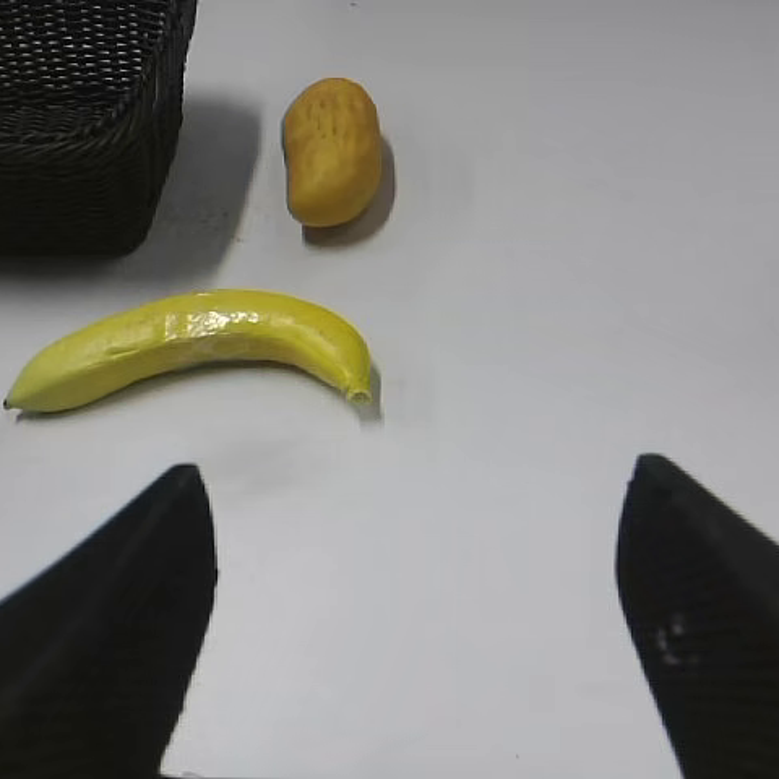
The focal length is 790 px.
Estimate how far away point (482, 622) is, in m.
0.346
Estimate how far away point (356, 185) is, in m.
0.475
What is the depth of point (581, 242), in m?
0.489
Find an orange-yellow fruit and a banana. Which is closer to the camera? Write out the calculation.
Orange-yellow fruit: at (333, 151), depth ≈ 47.8 cm
Banana: at (190, 344), depth ≈ 41.3 cm
Depths: 41.3 < 47.8
Answer: banana
